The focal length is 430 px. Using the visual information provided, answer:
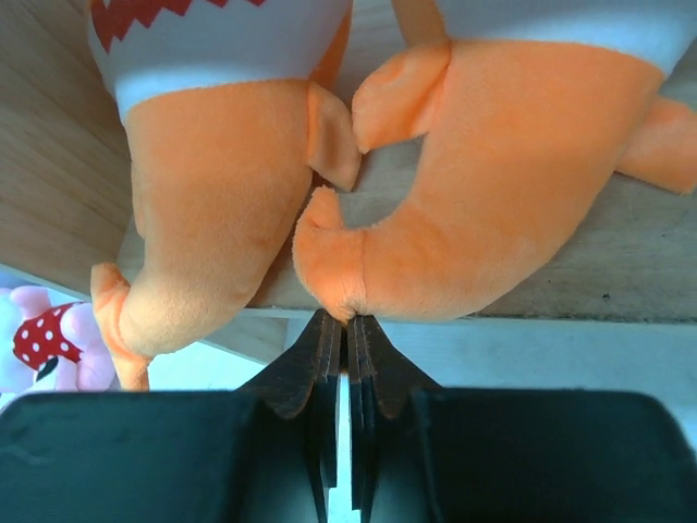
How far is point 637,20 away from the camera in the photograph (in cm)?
11.3

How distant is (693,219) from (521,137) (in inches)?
3.22

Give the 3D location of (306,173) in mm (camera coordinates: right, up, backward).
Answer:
(-16, 35, -175)

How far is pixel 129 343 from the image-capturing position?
177 mm

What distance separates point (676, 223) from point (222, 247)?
166 millimetres

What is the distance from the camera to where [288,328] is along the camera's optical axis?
0.424 meters

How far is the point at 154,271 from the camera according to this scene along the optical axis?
164 millimetres

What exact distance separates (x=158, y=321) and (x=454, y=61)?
0.465 feet

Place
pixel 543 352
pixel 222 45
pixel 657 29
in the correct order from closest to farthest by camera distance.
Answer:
pixel 657 29 → pixel 222 45 → pixel 543 352

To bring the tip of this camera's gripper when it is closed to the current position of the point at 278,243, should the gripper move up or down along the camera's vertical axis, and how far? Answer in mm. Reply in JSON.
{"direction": "up", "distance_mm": 26}

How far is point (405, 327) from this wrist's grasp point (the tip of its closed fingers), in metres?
0.250

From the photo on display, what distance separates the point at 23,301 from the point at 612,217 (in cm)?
51.3

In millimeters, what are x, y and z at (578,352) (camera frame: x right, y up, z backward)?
(185, -73, -338)

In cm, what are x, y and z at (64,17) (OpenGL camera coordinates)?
(-13.5, 11.6, -20.3)

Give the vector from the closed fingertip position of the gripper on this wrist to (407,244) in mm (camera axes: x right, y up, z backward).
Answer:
(21, 23, 21)

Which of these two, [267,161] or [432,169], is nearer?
[432,169]

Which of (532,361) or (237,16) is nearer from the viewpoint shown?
(237,16)

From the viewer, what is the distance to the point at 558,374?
33.7 centimetres

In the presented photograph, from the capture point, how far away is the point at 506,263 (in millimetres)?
129

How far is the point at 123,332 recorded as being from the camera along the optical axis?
17.6cm

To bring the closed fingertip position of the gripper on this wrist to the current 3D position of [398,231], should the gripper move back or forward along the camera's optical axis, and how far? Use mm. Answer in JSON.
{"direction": "back", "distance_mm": 18}

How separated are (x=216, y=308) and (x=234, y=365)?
0.922 ft

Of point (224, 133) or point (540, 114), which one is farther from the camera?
point (224, 133)

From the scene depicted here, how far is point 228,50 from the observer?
15.2 cm

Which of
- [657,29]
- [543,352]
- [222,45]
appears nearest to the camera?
[657,29]

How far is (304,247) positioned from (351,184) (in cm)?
7.0

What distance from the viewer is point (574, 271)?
0.518 ft
